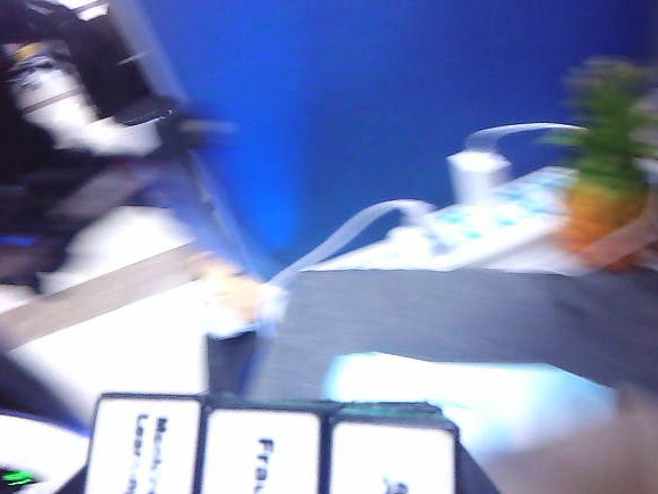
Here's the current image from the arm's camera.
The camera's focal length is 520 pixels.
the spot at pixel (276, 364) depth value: 581 millimetres
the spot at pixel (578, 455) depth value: 396 millimetres
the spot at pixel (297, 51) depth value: 533 millimetres
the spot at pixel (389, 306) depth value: 607 millimetres
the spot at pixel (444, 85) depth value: 575 millimetres
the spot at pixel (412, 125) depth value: 596 millimetres
